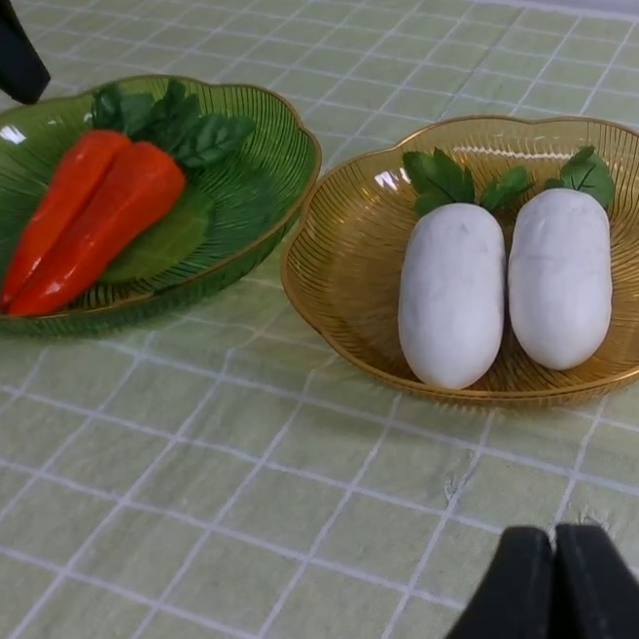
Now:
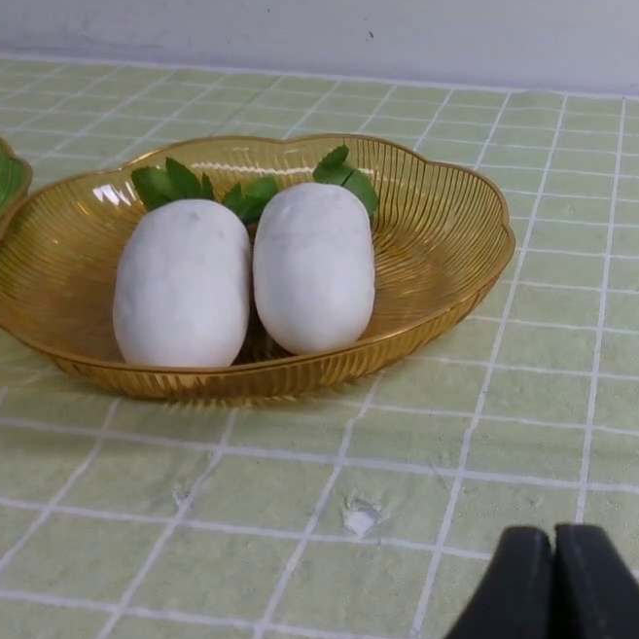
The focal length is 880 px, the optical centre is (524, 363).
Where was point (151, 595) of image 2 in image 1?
[431, 581]
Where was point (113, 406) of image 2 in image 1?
[396, 399]
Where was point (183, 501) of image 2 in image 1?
[452, 496]
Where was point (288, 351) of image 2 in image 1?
[535, 363]
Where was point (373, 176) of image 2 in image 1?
[612, 167]
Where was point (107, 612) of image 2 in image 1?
[399, 591]
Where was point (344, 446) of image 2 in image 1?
[579, 462]
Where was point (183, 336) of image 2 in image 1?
[456, 353]
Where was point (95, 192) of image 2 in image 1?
[376, 178]
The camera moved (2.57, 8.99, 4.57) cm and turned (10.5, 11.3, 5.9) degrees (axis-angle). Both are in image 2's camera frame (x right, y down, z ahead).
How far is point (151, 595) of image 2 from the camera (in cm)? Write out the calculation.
In image 1: (431, 581)
Lens distortion: small
Without the rotation = (431, 581) rotated by (-10.5, -11.3, -5.9) degrees = (271, 795)
Shift in y = 795 - 595 = 200 px
Pixels from centre = 795 - 363 = 432 px
Depth = (focal length * move down - pixels from centre * move ahead) / shift = (880 * 8.99 - 432 * 4.57) / 200 = (7911.2 - 1974.24) / 200 = 5936.96 / 200 = 29.7 cm
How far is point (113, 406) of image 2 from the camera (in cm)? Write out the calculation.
In image 1: (396, 399)
Lens distortion: small
Without the rotation = (396, 399) rotated by (-10.5, -11.3, -5.9) degrees = (218, 594)
Shift in y = 594 - 406 = 188 px
Pixels from centre = 594 - 363 = 231 px
Depth = (focal length * move down - pixels from centre * move ahead) / shift = (880 * 8.99 - 231 * 4.57) / 188 = (7911.2 - 1055.67) / 188 = 6855.53 / 188 = 36.5 cm
